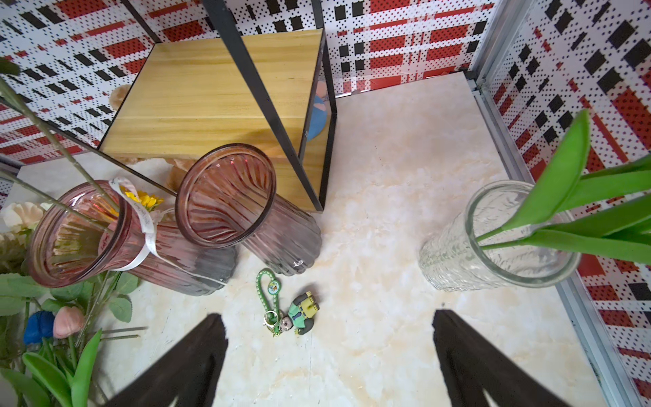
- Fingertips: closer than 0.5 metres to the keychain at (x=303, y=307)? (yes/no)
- yes
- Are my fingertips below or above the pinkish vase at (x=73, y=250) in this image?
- below
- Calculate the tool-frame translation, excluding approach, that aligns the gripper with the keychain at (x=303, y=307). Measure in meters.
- 0.038 metres to the left, 0.200 metres down
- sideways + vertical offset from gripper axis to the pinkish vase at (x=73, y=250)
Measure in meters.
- 0.266 metres to the left, 0.061 metres down
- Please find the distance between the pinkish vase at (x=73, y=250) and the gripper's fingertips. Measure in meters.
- about 0.300 metres
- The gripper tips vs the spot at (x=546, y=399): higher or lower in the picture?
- higher
